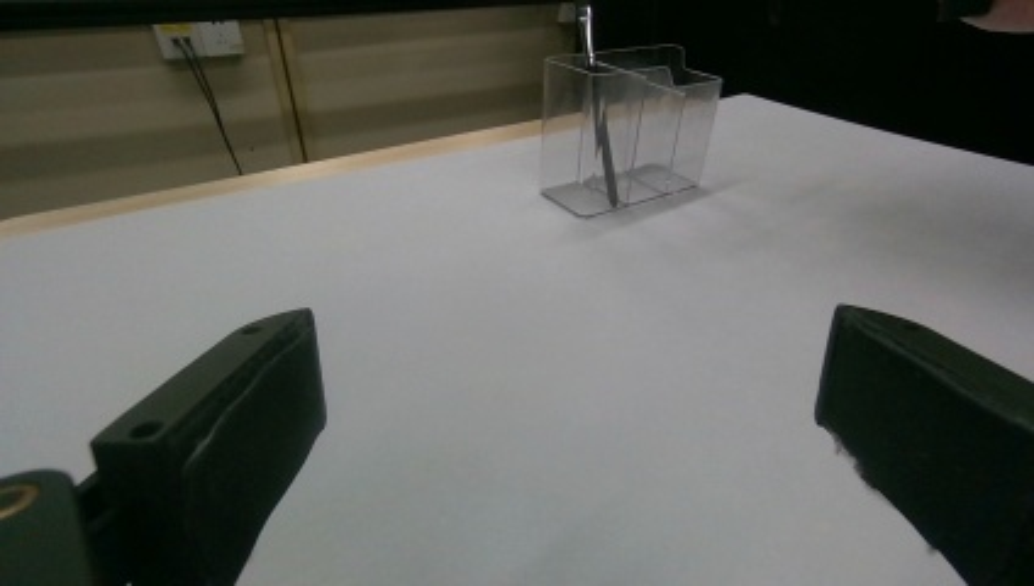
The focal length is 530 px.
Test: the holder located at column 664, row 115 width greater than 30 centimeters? no
